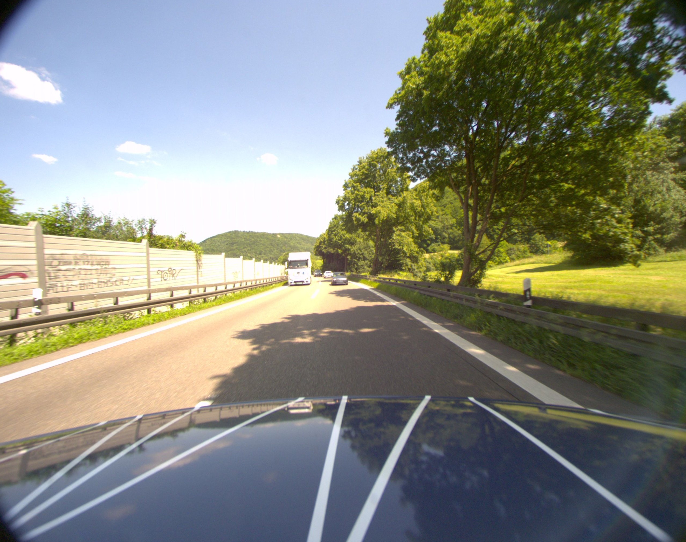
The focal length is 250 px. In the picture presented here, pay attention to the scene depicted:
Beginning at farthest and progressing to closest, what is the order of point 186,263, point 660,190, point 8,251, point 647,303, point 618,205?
1. point 660,190
2. point 186,263
3. point 647,303
4. point 618,205
5. point 8,251

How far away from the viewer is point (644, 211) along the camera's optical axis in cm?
2363

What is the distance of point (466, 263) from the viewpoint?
1196 centimetres

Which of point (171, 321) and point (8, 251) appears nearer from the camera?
point (8, 251)

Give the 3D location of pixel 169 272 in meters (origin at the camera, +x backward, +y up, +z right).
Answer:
(-12.73, -0.07, -8.92)

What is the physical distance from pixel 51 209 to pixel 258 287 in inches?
519

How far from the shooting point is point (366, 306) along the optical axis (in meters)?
10.9

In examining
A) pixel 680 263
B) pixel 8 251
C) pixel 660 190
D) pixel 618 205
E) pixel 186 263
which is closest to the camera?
pixel 8 251

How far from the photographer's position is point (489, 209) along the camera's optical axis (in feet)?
37.2

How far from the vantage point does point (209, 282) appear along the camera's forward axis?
16.8 metres

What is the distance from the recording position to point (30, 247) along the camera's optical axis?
700cm

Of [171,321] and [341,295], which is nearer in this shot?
[171,321]

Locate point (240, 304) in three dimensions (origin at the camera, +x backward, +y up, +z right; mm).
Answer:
(-13902, -1910, -5801)

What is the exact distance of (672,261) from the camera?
2043 cm

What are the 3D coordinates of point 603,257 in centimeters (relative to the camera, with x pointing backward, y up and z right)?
(-2784, 157, 2991)

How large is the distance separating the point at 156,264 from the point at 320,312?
846 centimetres

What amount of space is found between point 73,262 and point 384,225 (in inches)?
1203

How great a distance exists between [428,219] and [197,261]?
26.6 m

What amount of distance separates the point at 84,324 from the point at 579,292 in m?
22.8

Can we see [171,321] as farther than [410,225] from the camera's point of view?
No

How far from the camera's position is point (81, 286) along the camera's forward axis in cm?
838

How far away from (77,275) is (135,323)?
2415mm

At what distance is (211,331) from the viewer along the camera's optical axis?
7.43m
